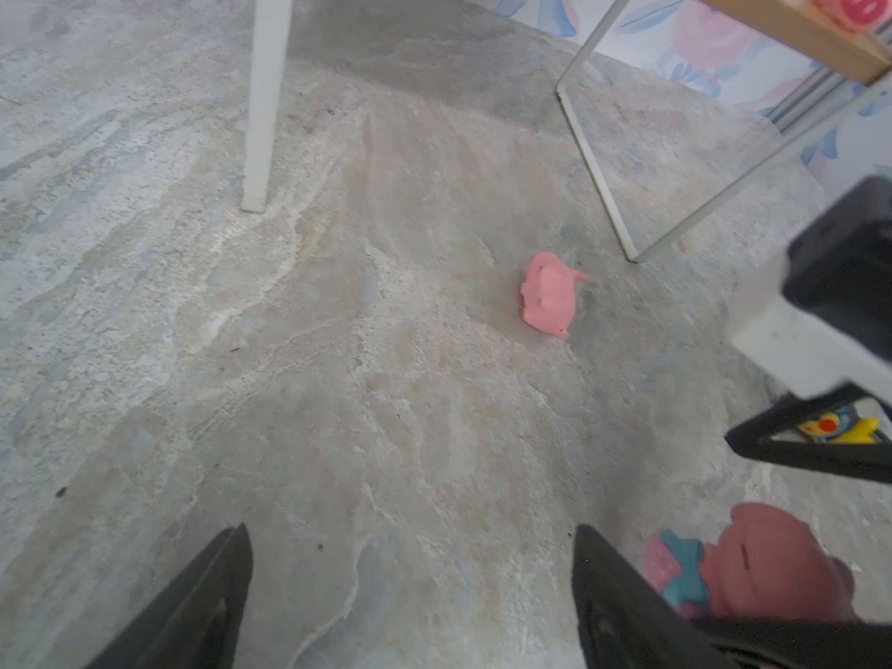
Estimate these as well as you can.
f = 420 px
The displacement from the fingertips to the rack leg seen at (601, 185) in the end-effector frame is seventeen centimetres right, one centimetre up and thirty-one centimetres forward.
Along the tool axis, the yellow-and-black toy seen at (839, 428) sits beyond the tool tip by fifteen centimetres.
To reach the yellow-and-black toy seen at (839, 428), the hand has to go right.
